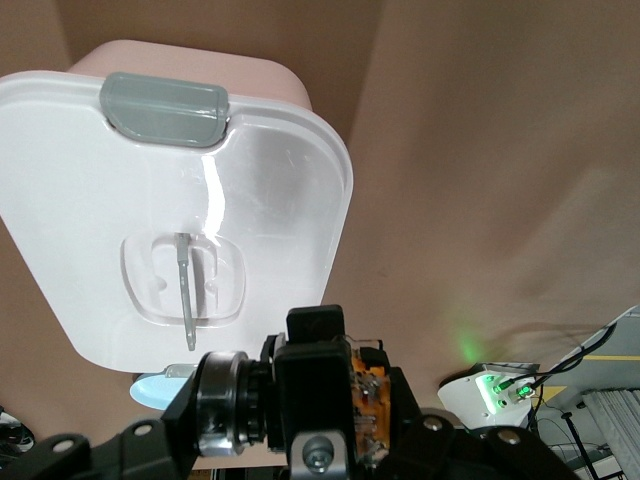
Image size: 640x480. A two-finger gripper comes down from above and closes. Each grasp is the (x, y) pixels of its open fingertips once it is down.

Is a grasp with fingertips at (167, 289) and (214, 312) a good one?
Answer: Yes

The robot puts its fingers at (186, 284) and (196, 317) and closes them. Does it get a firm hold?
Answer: No

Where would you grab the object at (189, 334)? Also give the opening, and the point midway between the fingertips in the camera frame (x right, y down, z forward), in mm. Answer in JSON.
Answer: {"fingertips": [[175, 292], [209, 293]], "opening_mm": 27, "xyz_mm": [-106, 42, 315]}

